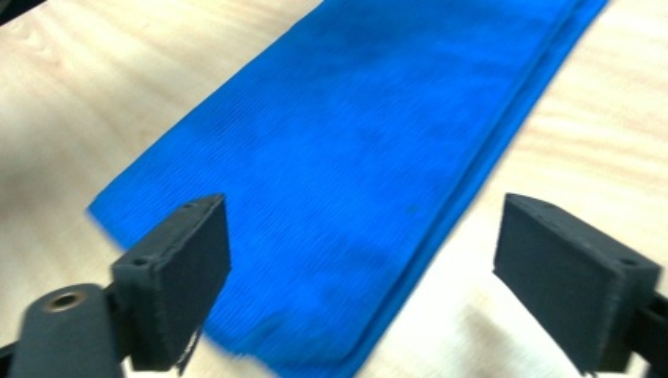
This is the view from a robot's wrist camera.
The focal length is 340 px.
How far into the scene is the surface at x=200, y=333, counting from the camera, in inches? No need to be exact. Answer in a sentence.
In this image, the depth of the surface at x=200, y=333 is roughly 5 inches.
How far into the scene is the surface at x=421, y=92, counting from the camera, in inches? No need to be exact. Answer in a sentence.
In this image, the depth of the surface at x=421, y=92 is roughly 7 inches.
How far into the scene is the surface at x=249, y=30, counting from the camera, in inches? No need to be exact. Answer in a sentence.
In this image, the depth of the surface at x=249, y=30 is roughly 10 inches.
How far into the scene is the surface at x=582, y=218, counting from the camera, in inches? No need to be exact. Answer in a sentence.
In this image, the depth of the surface at x=582, y=218 is roughly 5 inches.
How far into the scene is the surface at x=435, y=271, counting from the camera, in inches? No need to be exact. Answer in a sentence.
In this image, the depth of the surface at x=435, y=271 is roughly 5 inches.
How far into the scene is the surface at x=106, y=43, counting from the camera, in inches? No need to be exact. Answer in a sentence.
In this image, the depth of the surface at x=106, y=43 is roughly 11 inches.
